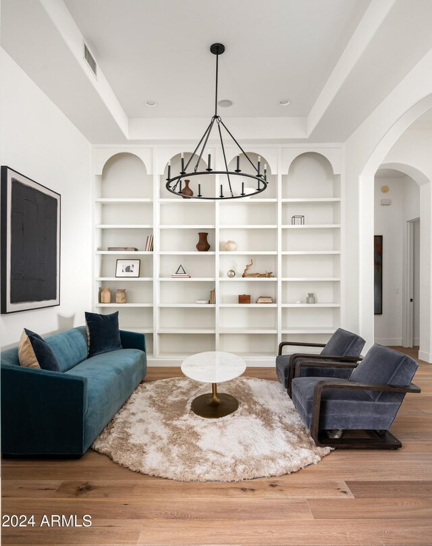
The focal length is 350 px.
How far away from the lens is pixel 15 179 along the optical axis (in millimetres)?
2949

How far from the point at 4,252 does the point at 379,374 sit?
309 centimetres

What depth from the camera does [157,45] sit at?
3184mm

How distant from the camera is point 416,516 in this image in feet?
6.27

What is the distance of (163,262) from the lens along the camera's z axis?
5301 millimetres

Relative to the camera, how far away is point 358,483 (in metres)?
2.21

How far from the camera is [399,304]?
20.3ft

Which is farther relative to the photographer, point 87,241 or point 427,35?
point 87,241

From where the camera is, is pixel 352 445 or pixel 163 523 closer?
pixel 163 523

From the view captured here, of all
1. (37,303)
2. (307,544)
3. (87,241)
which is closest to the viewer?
(307,544)

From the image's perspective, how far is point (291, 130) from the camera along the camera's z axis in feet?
15.4

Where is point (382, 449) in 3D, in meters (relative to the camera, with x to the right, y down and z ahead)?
(1.24, 1.32, 2.63)

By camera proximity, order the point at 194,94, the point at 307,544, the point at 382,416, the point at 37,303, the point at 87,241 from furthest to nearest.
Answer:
the point at 87,241, the point at 194,94, the point at 37,303, the point at 382,416, the point at 307,544

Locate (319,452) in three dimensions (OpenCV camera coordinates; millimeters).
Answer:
(748, 1297, 2545)

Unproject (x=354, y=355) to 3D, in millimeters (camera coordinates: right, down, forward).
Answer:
(1371, 814, 3484)

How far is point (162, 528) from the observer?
1.83 metres

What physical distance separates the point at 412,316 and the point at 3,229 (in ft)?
20.2

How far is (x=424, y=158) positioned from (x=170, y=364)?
4584mm

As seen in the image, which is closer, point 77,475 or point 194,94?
point 77,475

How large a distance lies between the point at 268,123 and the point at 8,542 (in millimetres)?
4771

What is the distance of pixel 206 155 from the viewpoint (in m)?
5.34

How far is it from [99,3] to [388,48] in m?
2.29

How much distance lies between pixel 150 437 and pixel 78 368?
0.97 m
